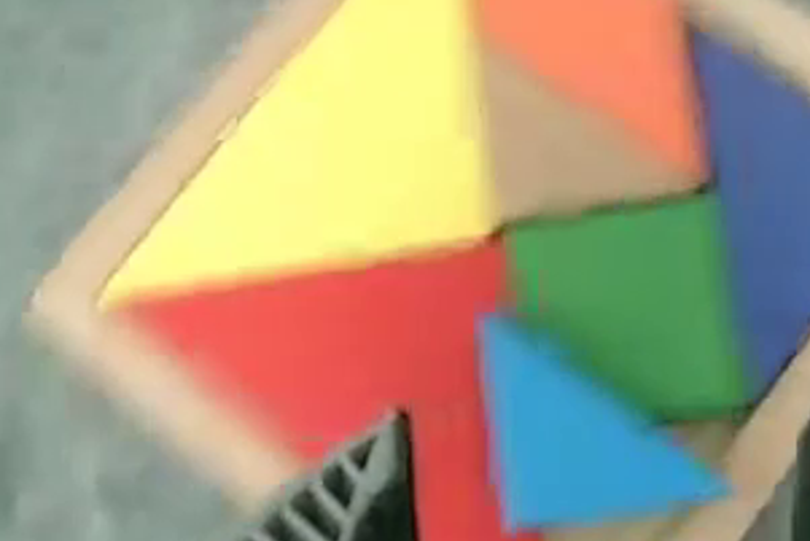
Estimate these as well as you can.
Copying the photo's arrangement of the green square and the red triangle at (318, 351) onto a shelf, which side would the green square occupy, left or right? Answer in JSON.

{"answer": "right"}

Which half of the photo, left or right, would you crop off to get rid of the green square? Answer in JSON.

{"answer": "right"}

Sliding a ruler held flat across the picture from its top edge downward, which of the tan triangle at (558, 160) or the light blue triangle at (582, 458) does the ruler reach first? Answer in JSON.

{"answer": "the tan triangle"}

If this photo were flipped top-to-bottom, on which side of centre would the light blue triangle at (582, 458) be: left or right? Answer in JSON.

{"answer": "right"}

